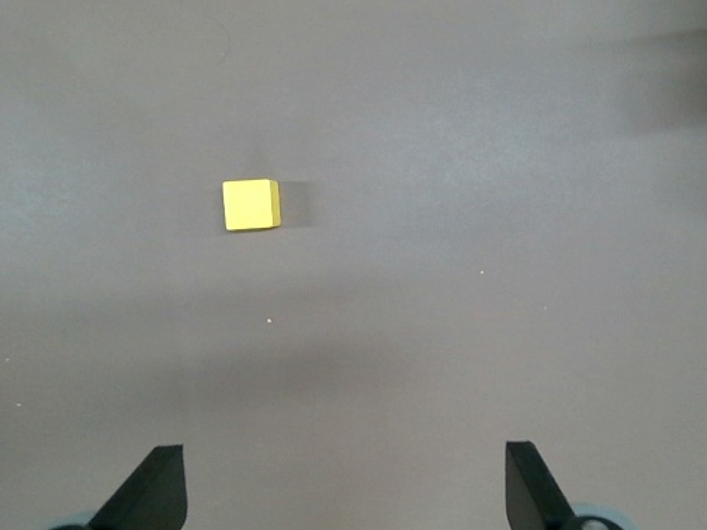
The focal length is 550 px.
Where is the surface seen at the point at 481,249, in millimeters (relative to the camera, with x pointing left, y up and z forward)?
(-143, 17, 602)

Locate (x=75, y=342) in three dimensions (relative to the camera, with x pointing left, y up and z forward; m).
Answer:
(0.322, -0.090, 0.647)

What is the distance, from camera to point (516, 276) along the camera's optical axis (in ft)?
1.975

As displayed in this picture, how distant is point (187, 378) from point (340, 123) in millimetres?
342

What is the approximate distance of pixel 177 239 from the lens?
62.6 centimetres

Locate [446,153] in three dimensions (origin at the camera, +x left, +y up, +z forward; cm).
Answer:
(-10.3, 12.3, 59.4)

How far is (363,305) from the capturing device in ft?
2.028

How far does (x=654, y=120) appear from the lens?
0.573m

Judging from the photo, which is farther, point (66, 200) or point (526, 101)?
point (66, 200)

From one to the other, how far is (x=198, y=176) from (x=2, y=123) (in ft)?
0.758

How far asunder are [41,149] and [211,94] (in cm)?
20.4

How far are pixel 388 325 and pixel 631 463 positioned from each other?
12.81 inches

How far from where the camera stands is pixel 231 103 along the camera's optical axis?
60.5cm

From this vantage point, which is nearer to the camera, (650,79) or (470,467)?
(650,79)

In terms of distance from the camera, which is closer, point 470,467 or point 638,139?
point 638,139

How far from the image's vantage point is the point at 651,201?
1.911ft

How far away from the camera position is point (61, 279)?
2.100 ft

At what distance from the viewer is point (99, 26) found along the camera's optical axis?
607 mm

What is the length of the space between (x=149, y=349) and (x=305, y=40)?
0.392 meters

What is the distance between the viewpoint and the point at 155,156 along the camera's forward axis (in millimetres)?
618

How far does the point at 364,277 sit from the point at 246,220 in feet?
0.476
